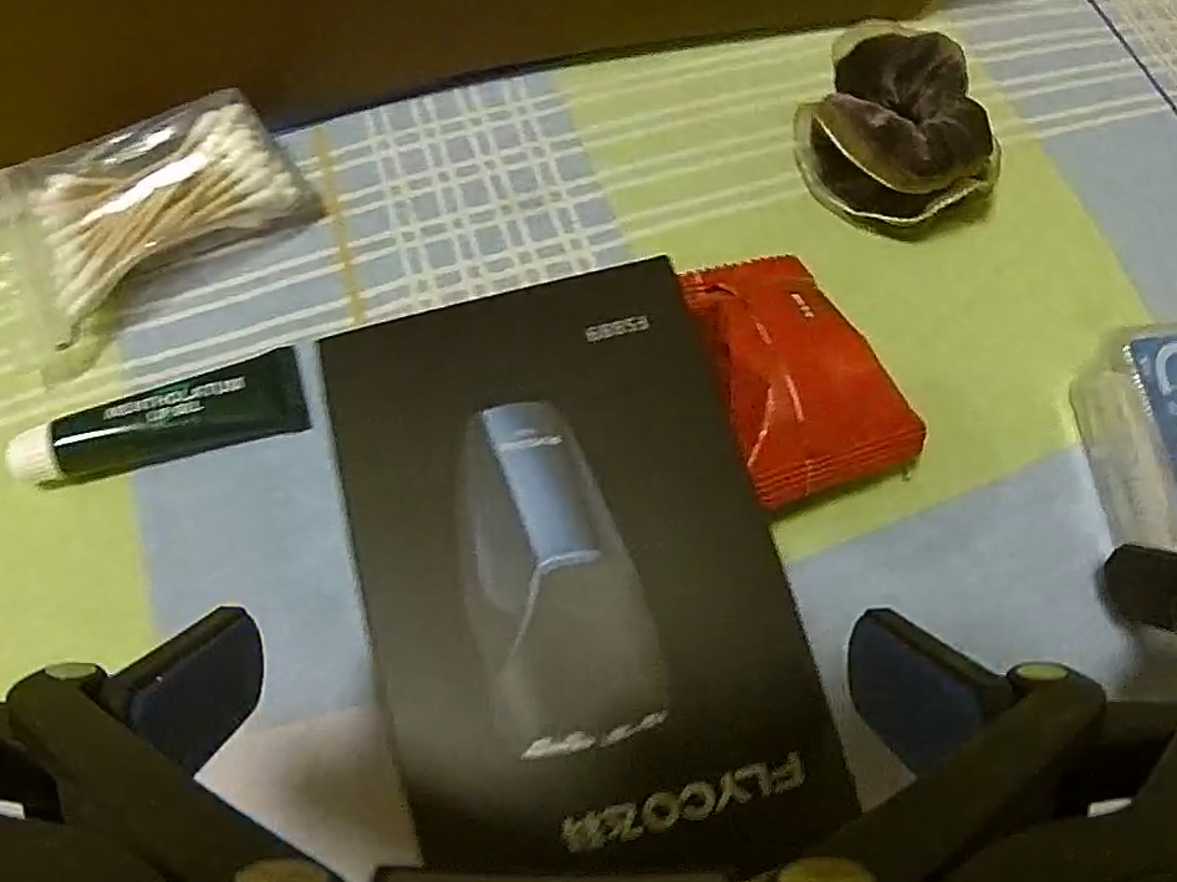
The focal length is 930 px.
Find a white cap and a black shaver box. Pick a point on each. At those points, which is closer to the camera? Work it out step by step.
White cap: at (27, 454), depth ≈ 21.1 cm
Black shaver box: at (587, 645), depth ≈ 16.2 cm
Comparison: 16.2 < 21.1
Answer: black shaver box
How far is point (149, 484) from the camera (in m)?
0.222
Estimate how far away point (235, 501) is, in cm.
22.0
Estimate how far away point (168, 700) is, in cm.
10.4
